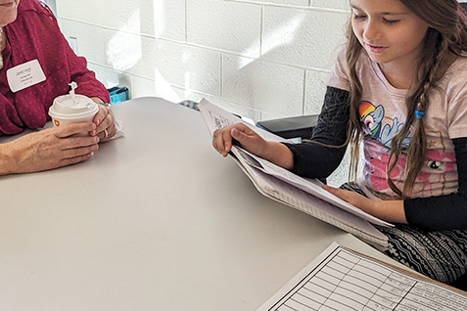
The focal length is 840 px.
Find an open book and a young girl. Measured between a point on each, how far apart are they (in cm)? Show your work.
Open book: at (295, 185), depth ~ 116.1 cm
Young girl: at (409, 108), depth ~ 125.3 cm
Difference across the image ~ 21.2 cm
Depth difference = 125.3 - 116.1 = 9.2 cm
Total distance = sqrt(difference across the image**2 + depth difference**2) = sqrt(21.2**2 + 9.2**2) = 23.1 cm
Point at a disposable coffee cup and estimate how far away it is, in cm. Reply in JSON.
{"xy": [72, 110], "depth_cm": 134.9}
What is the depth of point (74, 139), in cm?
133.1
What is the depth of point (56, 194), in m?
1.240
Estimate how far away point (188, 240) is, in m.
1.109
